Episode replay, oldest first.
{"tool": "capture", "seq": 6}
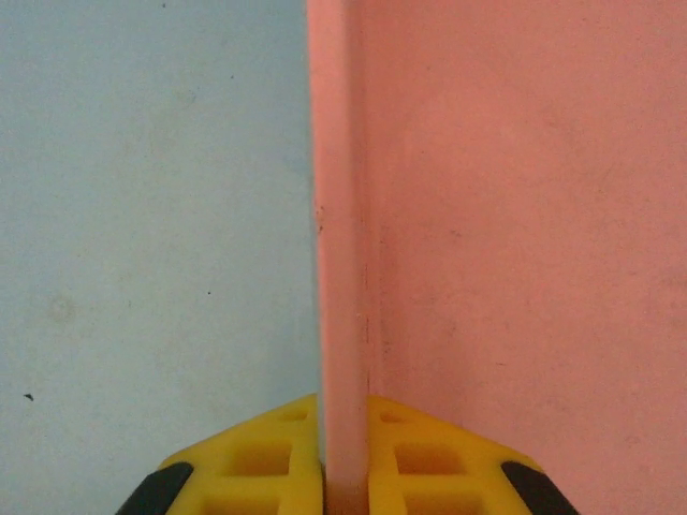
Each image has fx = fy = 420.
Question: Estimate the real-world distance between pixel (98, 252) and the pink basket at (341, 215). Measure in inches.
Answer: 4.6

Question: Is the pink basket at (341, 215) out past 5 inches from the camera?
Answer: no

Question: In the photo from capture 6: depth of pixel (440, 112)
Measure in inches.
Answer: 5.2

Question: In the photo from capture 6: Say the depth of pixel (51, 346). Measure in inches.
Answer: 5.7

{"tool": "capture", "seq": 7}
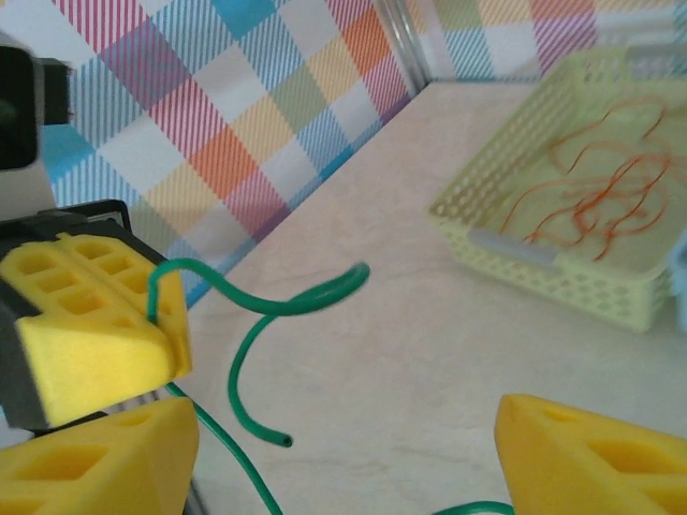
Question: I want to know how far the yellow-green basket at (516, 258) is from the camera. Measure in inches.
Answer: 13.5

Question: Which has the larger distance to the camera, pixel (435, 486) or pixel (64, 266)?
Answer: pixel (435, 486)

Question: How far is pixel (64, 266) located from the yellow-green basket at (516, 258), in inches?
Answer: 12.3

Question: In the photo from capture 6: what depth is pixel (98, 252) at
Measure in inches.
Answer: 5.6

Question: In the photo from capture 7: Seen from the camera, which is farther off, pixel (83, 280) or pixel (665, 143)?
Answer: pixel (665, 143)

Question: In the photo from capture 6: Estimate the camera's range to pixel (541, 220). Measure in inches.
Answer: 5.2

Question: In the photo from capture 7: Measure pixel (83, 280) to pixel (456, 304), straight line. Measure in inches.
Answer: 14.4

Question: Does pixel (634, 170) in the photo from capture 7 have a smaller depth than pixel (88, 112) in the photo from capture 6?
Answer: no

